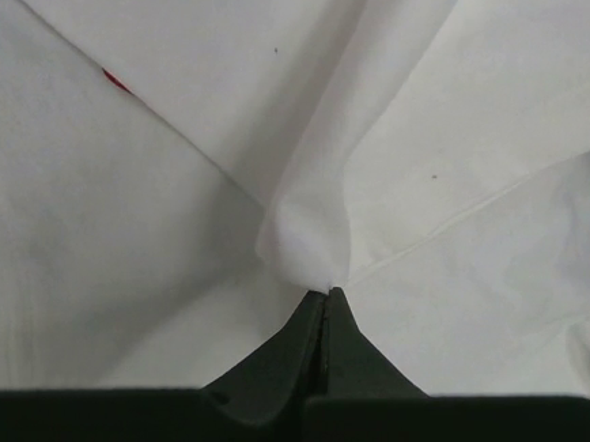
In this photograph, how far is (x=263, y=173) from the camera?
0.159 meters

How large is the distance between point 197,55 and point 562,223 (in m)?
0.174

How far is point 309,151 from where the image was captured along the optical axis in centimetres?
15.7

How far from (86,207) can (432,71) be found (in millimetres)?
114

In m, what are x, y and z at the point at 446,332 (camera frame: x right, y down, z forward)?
(0.063, 0.047, 0.217)

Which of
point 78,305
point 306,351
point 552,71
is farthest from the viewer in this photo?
point 552,71

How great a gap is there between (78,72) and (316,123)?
0.063 meters

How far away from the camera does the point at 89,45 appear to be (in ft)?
0.446

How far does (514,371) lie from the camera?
250mm

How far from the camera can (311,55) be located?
15.4 centimetres

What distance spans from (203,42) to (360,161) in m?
0.061

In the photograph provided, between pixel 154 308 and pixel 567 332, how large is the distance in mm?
207

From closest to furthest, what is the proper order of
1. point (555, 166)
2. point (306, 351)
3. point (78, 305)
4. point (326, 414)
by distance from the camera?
point (326, 414)
point (306, 351)
point (78, 305)
point (555, 166)

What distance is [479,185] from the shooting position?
0.193 meters

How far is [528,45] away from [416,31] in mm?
48

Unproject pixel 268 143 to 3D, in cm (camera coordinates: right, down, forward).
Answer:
(-0.7, -2.3, 15.8)

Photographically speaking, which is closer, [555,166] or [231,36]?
[231,36]

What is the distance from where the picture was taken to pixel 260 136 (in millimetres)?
156

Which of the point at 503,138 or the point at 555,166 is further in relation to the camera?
the point at 555,166

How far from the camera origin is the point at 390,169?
0.180 metres

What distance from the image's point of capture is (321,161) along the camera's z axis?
158 millimetres

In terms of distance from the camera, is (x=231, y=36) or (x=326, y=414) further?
(x=231, y=36)

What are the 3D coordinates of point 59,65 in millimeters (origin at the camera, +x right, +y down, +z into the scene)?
(-57, -38, 135)
